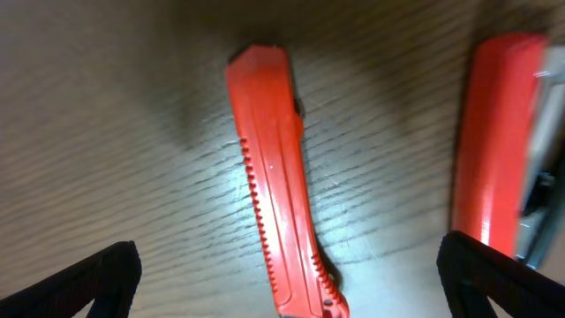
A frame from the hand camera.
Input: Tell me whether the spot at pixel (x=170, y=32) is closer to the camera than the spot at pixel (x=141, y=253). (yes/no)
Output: Yes
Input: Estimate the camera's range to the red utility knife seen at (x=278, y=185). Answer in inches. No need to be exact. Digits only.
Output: 5
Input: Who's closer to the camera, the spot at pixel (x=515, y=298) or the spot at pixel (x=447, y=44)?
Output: spot at pixel (x=515, y=298)
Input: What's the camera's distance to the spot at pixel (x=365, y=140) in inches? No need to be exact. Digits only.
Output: 5
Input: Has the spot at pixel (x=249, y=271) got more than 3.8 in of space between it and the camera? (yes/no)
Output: Yes
